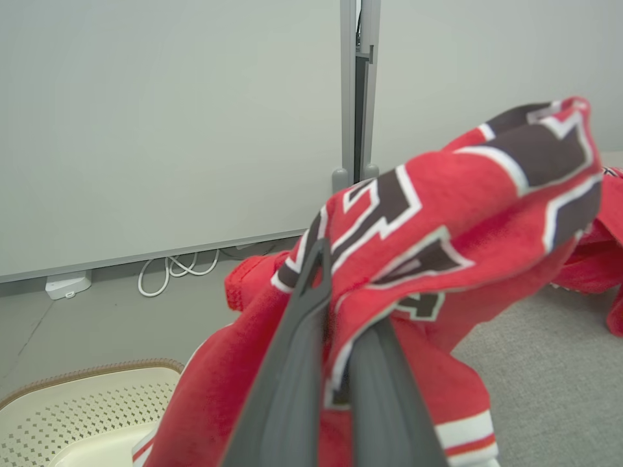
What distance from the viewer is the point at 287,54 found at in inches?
23.18

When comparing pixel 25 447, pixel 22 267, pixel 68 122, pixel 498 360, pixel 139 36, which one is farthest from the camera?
pixel 22 267

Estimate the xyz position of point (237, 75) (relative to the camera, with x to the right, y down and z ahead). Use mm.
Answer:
(-138, -296, 598)

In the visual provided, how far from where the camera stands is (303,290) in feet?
0.26

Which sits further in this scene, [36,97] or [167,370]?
[36,97]

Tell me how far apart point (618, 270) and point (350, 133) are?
22.74 inches

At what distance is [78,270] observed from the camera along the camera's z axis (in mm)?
830

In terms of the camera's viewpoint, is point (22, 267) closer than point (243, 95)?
No

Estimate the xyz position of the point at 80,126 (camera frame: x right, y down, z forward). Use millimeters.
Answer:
(-428, -199, 609)

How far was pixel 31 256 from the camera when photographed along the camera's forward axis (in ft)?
2.46

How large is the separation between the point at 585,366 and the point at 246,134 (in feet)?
2.11

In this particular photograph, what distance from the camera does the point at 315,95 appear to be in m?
0.64

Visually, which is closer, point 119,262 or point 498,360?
point 498,360

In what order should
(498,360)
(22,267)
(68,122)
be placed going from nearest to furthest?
1. (498,360)
2. (68,122)
3. (22,267)

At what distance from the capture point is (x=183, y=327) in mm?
712

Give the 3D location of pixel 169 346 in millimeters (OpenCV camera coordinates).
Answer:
(-291, 232, 675)

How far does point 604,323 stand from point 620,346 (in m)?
0.02

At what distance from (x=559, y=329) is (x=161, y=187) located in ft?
2.37

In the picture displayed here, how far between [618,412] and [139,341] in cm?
76.3

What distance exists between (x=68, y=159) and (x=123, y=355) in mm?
402

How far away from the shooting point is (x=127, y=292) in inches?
31.89

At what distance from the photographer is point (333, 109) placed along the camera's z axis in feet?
2.18

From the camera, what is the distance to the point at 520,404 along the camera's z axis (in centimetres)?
19.8
